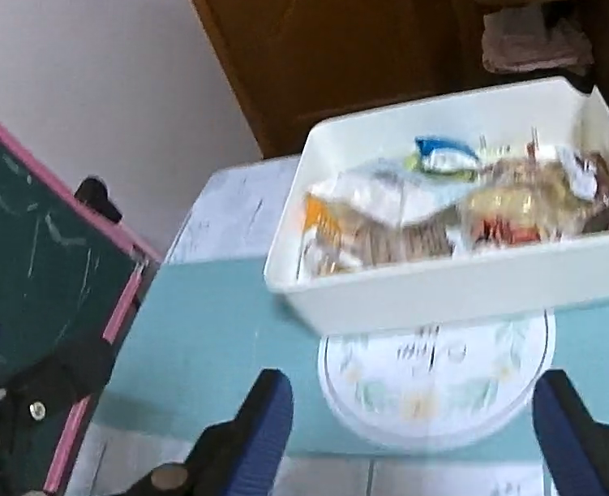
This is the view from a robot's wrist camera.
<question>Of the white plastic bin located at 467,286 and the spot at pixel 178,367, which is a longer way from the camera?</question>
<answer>The spot at pixel 178,367 is further away.</answer>
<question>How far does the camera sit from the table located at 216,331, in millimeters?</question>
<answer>Depth: 515 mm.</answer>
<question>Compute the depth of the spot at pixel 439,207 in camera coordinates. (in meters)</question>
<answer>Approximately 0.419 m.</answer>
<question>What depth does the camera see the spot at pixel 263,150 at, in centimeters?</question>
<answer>Roughly 201.3 cm.</answer>
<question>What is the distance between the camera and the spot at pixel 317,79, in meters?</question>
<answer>Around 1.716 m.</answer>
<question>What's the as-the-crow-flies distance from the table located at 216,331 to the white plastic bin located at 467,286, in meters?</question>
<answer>I'd say 0.274 m.</answer>
